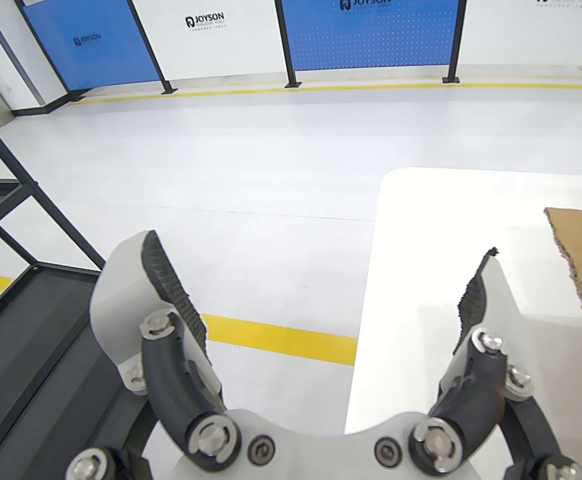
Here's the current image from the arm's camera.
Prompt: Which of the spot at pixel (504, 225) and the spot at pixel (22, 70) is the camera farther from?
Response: the spot at pixel (22, 70)

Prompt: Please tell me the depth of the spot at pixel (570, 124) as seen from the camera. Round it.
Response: around 1.6 m

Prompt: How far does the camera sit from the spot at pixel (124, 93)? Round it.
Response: around 3.4 m

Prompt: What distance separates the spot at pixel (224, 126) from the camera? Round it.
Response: around 2.4 m

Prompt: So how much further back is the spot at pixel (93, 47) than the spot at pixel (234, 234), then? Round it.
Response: around 1.7 m

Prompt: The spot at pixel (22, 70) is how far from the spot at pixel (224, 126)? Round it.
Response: around 2.8 m

